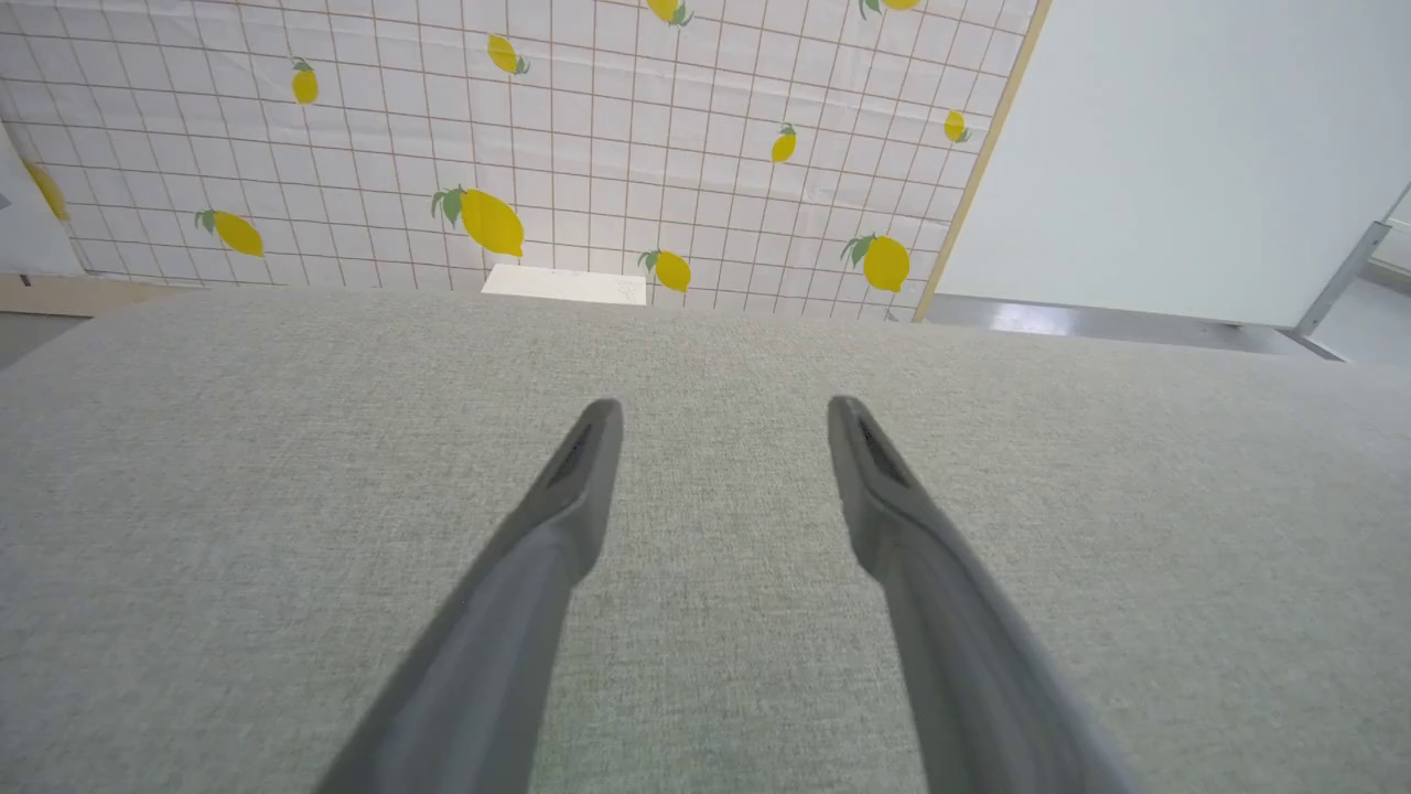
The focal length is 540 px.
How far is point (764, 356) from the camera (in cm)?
27.9
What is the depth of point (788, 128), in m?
0.726
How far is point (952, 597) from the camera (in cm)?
8.3
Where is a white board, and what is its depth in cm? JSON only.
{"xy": [1191, 156], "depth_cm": 101.7}
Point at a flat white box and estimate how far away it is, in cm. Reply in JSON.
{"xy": [564, 282], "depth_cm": 78.0}
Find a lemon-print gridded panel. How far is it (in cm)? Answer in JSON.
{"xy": [551, 145], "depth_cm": 70.7}
